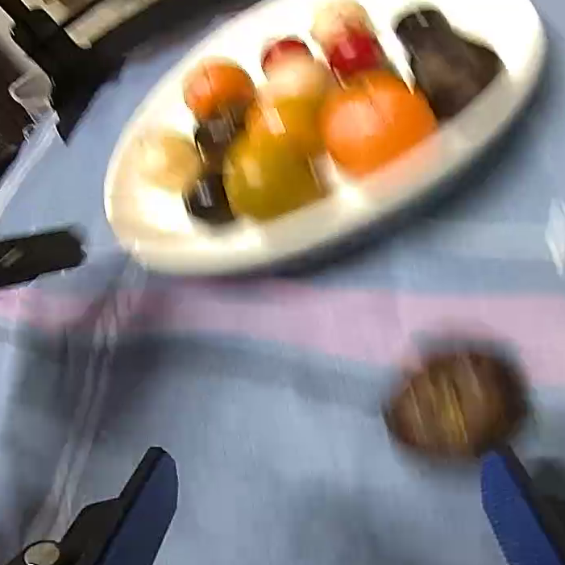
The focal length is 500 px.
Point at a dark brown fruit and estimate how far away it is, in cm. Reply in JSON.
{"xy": [461, 404], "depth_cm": 13.5}
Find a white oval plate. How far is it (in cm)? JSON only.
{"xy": [479, 0], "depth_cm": 22.1}
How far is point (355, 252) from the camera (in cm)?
20.2
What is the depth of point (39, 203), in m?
0.40
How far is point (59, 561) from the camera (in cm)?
7.0
